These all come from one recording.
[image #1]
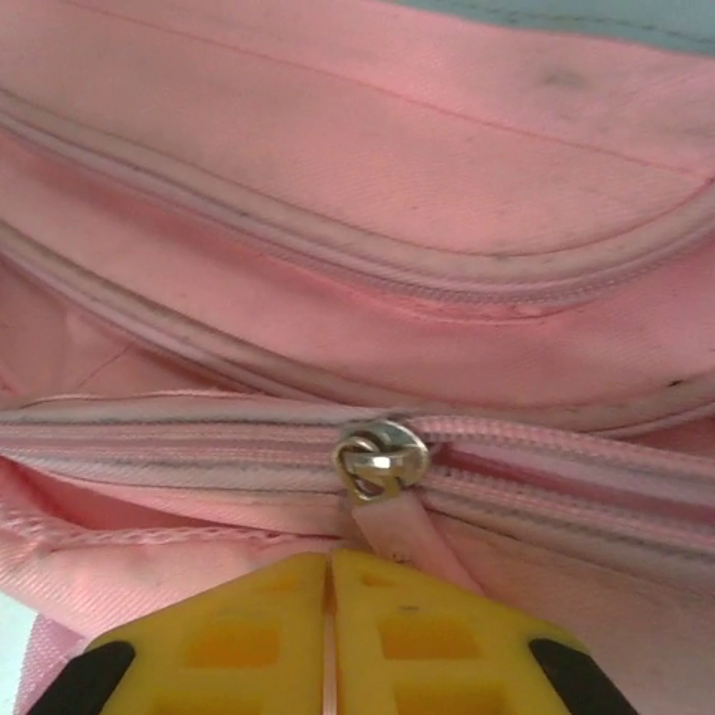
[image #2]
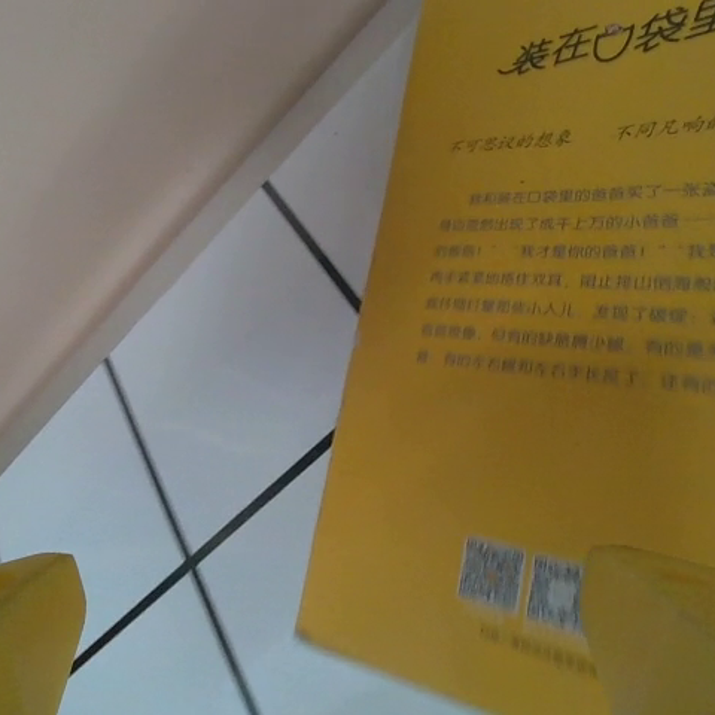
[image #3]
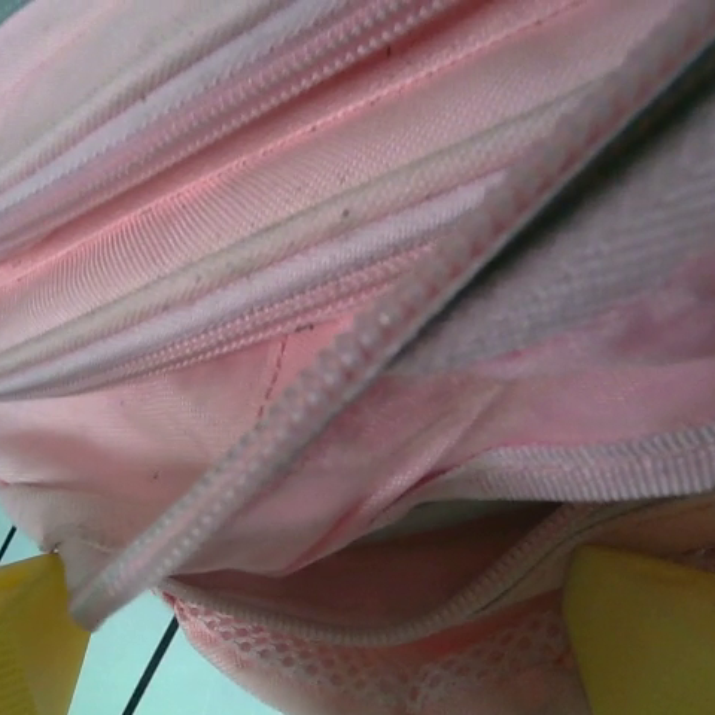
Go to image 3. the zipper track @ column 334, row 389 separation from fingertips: 3 centimeters.
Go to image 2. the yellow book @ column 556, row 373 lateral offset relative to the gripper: 5 centimeters right.
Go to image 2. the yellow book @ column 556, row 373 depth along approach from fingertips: 5 centimeters.
